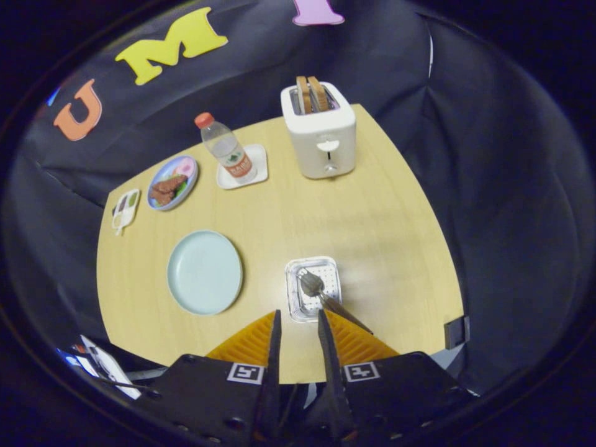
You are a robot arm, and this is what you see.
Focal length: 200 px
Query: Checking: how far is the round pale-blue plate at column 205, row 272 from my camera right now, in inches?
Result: 15.1 inches
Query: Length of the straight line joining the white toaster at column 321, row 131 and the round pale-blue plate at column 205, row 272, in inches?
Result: 15.2 inches
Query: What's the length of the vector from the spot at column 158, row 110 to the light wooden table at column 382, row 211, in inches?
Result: 31.2 inches
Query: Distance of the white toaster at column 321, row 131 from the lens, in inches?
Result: 11.4 inches
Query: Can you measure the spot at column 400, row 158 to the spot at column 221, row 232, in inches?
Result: 18.6 inches
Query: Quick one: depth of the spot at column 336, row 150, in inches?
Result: 13.1 inches
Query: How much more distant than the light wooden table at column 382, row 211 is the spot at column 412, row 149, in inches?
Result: 13.1 inches
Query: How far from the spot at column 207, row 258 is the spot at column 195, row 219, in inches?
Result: 5.1 inches
